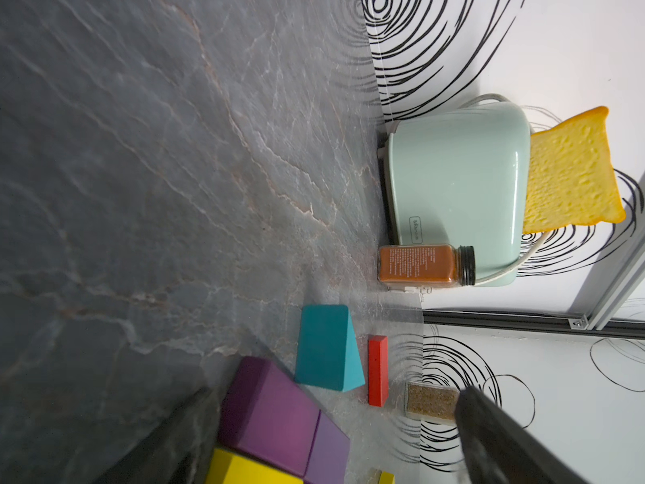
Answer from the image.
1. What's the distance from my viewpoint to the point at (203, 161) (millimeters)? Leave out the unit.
103
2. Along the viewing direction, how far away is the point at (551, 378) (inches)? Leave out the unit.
25.9
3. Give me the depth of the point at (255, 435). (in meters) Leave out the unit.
0.100
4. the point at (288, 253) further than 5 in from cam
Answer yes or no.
yes
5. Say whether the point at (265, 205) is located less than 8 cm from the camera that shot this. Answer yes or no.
no
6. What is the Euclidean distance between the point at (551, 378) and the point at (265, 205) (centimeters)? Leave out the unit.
87.6
